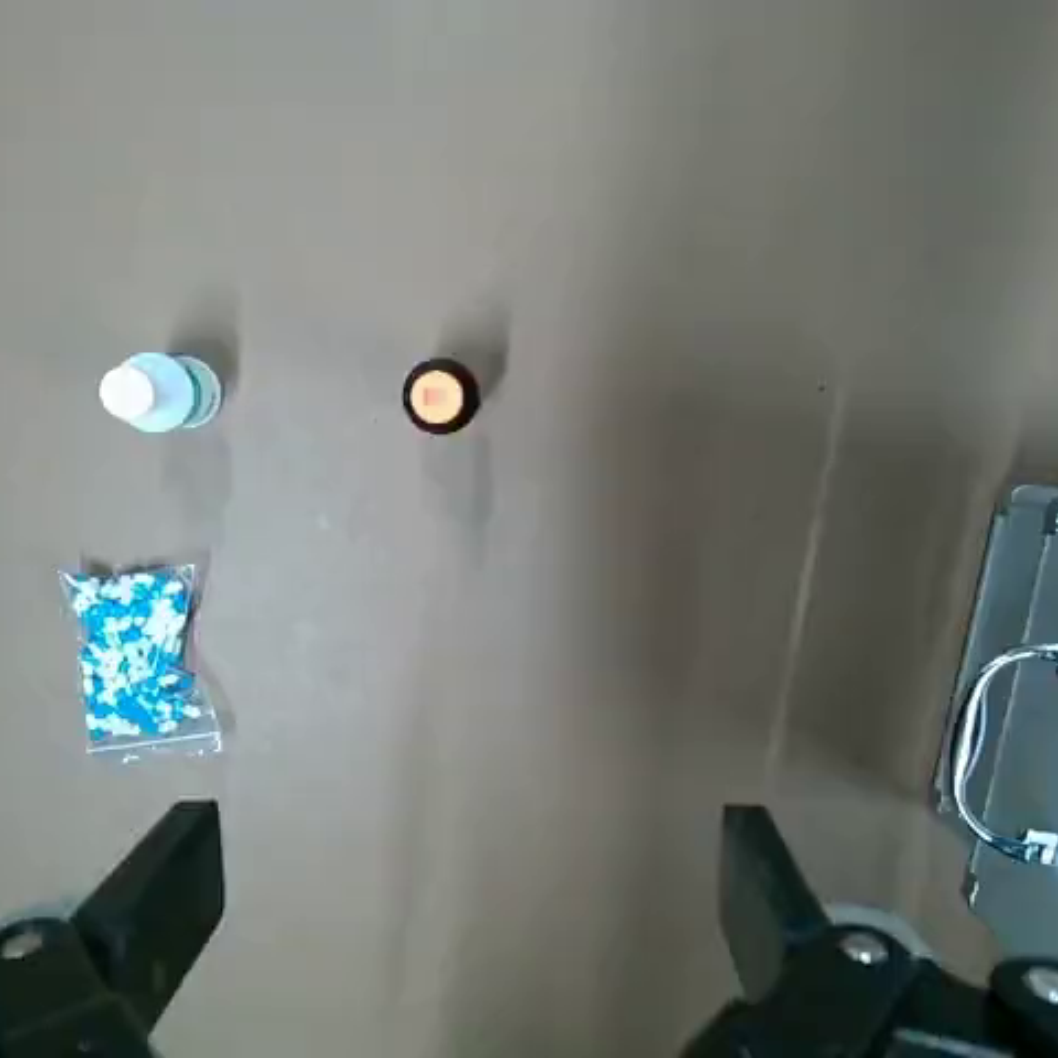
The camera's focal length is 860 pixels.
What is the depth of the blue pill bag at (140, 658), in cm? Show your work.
True size ≈ 12.9 cm
Opposite edges: (127, 572), (155, 751)
Size in the image = √((155 - 127)² + (751 - 572)²) = 181 px
Depth = focal length · true size / size in the image = 860 · 12.9 / 181 = 61.3 cm
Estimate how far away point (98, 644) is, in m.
0.575
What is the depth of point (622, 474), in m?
0.579
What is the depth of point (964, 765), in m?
0.445
